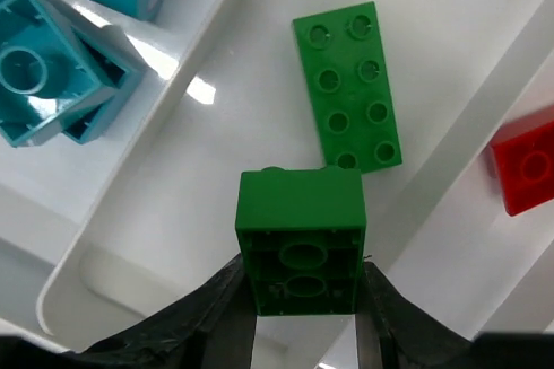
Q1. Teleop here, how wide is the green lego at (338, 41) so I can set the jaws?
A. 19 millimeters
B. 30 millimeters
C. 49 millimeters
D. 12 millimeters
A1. B

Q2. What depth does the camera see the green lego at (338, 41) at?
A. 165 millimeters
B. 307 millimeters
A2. A

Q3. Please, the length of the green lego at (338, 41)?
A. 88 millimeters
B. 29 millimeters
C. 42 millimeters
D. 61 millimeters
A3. D

